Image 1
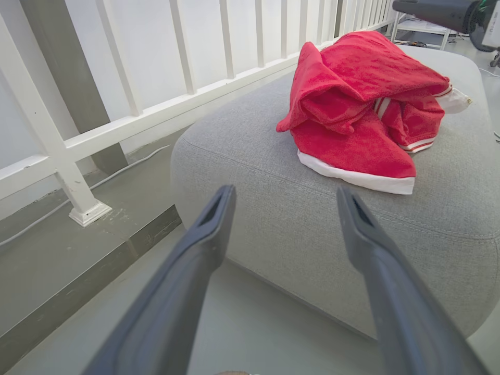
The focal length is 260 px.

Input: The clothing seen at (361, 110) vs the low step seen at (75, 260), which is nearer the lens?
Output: the clothing
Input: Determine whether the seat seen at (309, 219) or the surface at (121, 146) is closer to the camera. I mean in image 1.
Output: the seat seen at (309, 219)
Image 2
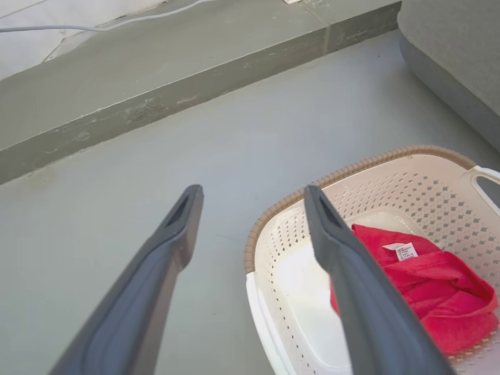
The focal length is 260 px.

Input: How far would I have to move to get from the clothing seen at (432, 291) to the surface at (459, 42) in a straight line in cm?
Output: about 35.5 centimeters
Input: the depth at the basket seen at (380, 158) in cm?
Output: about 30.1 centimeters
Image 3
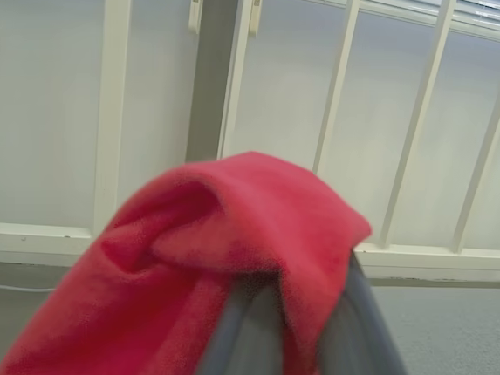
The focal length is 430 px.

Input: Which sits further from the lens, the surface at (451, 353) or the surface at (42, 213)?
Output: the surface at (42, 213)
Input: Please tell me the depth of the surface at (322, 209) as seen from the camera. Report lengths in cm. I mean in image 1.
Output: about 32.6 centimeters
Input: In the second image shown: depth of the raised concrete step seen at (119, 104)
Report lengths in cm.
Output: about 47.6 centimeters
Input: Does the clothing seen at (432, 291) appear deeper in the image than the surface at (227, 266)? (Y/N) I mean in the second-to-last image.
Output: N
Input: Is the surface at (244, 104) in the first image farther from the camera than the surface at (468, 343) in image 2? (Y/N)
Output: Y
